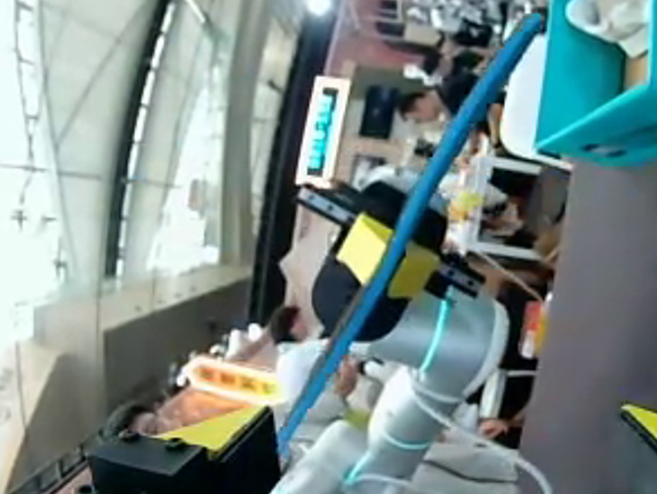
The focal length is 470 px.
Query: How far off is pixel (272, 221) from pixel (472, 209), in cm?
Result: 523.0 centimeters
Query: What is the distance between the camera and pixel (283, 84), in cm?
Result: 702.1 centimeters
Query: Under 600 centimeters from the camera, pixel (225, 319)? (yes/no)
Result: no
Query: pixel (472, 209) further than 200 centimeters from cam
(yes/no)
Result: yes
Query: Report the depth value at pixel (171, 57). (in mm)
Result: 5885 millimeters
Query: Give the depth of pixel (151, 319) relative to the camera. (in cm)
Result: 614.0 centimeters
